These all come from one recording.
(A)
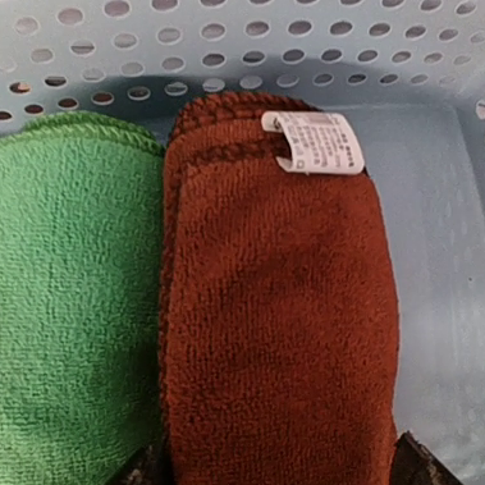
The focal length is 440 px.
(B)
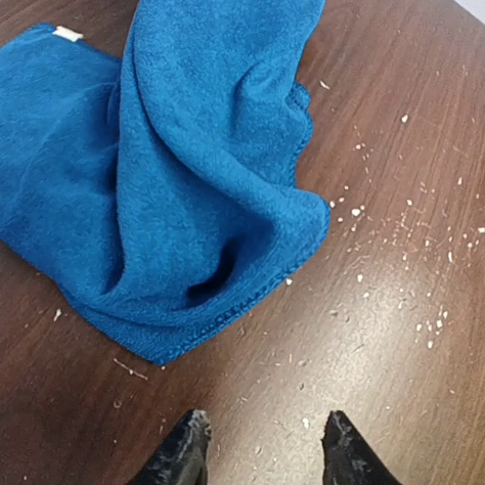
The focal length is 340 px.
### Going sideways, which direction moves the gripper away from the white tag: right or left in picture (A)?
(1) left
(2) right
(1)

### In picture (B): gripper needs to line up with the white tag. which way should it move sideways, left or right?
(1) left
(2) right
(1)

